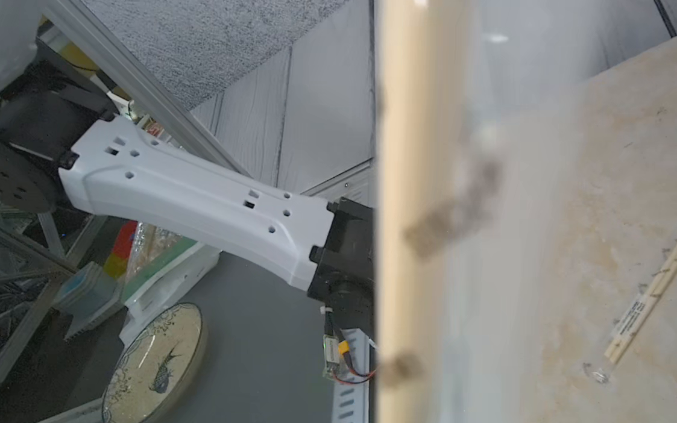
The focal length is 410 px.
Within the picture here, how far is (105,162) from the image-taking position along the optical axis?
326mm

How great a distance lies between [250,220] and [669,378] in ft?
1.079

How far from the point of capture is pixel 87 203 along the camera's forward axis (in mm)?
338

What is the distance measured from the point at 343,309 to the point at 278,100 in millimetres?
357

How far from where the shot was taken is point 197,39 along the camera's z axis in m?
0.567

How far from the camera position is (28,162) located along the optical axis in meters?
0.321

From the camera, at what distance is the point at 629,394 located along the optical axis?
264 mm

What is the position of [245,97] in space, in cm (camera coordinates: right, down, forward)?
(-12.8, -15.2, 61.7)

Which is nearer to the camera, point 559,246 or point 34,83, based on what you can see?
point 34,83

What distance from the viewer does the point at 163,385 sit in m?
0.572

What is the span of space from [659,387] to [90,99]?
0.462 metres

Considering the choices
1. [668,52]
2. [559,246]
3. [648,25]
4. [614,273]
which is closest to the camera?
[614,273]

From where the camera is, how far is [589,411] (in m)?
0.274

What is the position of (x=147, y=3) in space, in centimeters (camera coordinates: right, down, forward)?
(-22.8, -24.0, 54.6)

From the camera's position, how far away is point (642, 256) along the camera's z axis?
0.312 metres

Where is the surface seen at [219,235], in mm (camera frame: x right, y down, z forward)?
(-90, 19, 339)

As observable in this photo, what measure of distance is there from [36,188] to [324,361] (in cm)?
29.0

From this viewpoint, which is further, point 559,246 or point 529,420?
point 559,246

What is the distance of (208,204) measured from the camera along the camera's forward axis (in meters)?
0.333

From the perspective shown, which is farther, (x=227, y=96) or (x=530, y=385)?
(x=227, y=96)

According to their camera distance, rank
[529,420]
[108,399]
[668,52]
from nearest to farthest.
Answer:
[529,420], [668,52], [108,399]

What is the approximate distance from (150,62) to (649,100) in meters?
0.627

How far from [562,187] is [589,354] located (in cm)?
17.2
